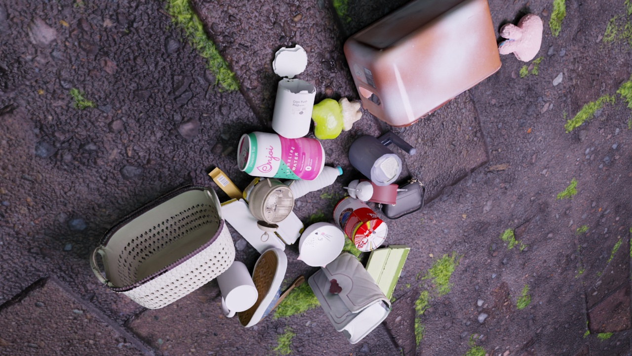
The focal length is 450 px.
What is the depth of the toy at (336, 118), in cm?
96.1
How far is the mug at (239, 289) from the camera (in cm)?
103.5
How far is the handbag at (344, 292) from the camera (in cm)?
110.8
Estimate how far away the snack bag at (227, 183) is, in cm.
94.5
